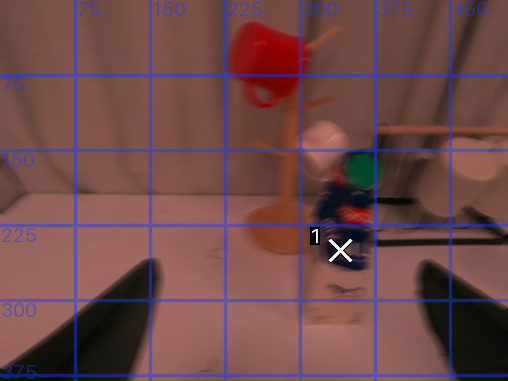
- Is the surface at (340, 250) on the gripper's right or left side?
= right
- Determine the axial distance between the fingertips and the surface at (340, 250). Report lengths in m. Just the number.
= 0.159
